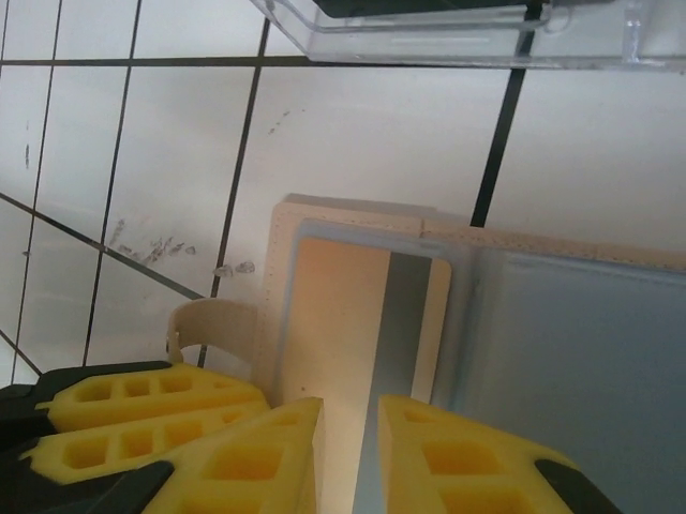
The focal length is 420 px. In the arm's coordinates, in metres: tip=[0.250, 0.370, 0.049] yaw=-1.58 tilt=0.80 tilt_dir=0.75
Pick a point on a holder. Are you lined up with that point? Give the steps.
Holder: pixel (450, 26)
Spot straight below the gripper: (411, 393)
Offset right in the image ~ 0.015 m
Offset up in the image ~ 0.101 m
Image right, in the arm's axes = (cos(yaw), sin(yaw)) = (cos(-1.58), sin(-1.58)) = (-0.009, -1.000)
Image up, in the arm's axes = (-sin(yaw), cos(yaw)) = (1.000, -0.009)
Move = offset right * image right + offset up * image up = 0.015 * (-0.009, -1.000) + 0.101 * (1.000, -0.009) = (0.101, -0.016) m
Target = tip + move = (0.250, 0.370) + (0.101, -0.016) = (0.351, 0.354) m
Length of the move = sqrt(0.101**2 + (-0.016)**2) = 0.102 m
Lined up (within 0.02 m)? 0.102 >= 0.02, so no
